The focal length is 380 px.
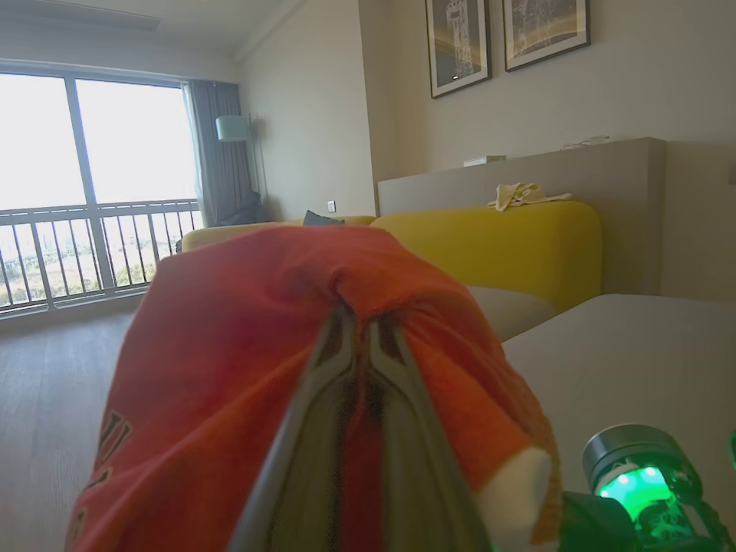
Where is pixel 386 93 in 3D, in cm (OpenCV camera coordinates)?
(11.1, -114.8, 232.7)

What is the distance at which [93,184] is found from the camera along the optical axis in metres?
2.89

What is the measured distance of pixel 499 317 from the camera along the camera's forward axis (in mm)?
1096

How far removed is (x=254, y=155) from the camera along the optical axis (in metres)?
3.44

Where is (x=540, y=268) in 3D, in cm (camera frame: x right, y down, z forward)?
(58.8, -2.5, 128.3)

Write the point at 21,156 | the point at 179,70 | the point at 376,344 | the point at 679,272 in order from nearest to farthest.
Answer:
the point at 376,344
the point at 679,272
the point at 21,156
the point at 179,70

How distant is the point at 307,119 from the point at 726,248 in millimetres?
2478

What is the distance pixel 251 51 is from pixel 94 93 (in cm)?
125.8

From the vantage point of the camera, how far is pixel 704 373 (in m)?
0.61

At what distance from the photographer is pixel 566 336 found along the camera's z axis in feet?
2.74

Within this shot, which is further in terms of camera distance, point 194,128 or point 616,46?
point 194,128

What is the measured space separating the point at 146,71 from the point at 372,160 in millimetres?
2013

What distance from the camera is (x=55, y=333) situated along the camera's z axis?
8.273ft

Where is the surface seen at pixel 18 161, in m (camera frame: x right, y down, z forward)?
(-2.487, -0.815, 2.582)

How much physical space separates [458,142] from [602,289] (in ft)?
3.73

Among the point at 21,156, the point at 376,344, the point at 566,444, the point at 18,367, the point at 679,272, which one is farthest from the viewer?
the point at 21,156

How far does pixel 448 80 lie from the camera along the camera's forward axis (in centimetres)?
207.1

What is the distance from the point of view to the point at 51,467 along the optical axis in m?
1.13

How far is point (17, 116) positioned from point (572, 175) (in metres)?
3.53

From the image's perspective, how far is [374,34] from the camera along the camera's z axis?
2.23m

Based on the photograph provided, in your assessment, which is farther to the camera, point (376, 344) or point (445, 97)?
point (445, 97)

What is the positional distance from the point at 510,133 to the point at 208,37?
2.56 m
